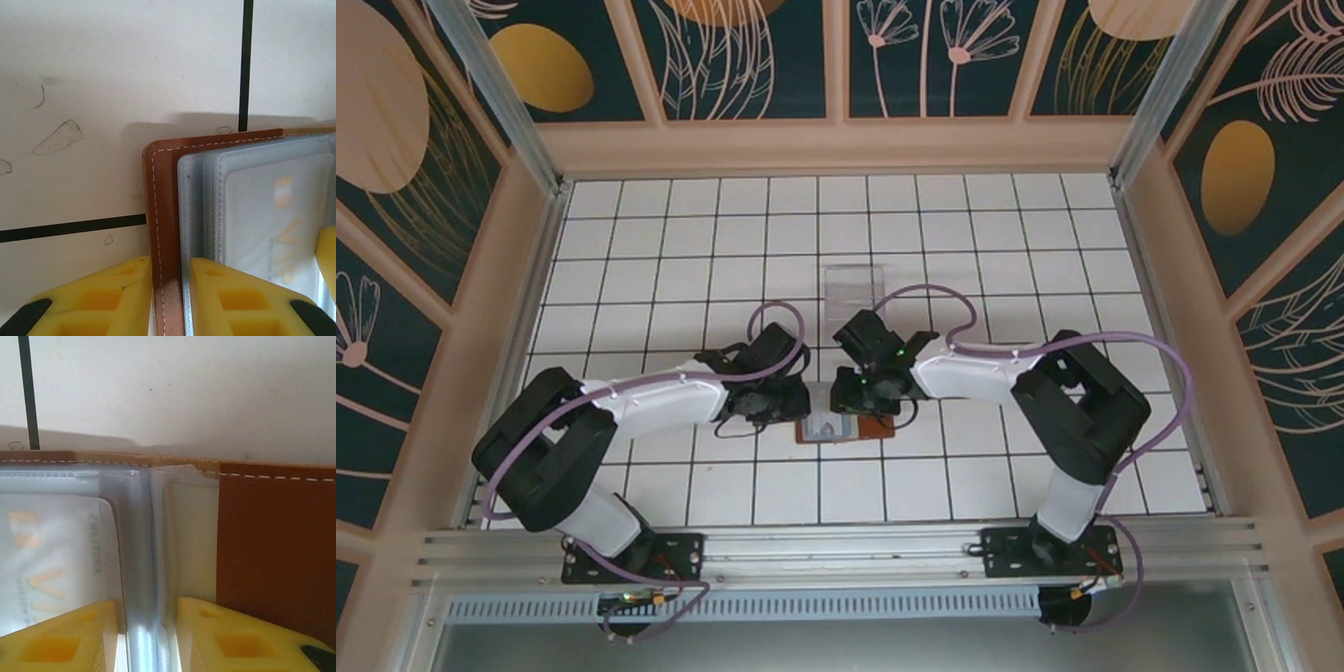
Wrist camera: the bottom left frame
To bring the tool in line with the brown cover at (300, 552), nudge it right.
